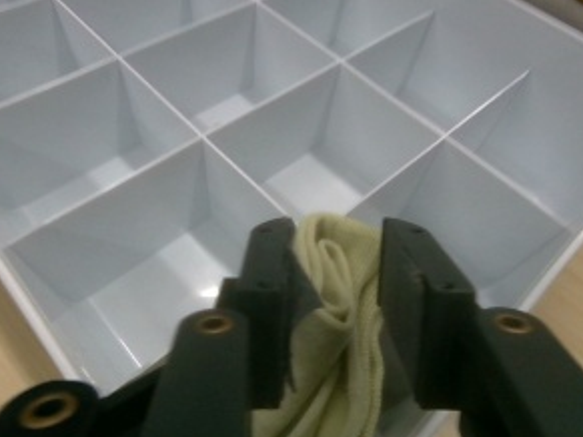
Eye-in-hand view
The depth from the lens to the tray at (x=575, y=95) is 20.6 cm.
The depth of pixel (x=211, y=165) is 18.3 cm.
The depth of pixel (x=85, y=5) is 23.1 cm.
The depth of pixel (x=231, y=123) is 18.4 cm.
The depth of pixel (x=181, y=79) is 23.2 cm.
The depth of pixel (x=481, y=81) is 23.7 cm.
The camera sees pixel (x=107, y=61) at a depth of 19.1 cm.
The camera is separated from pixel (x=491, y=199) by 18.4 cm.
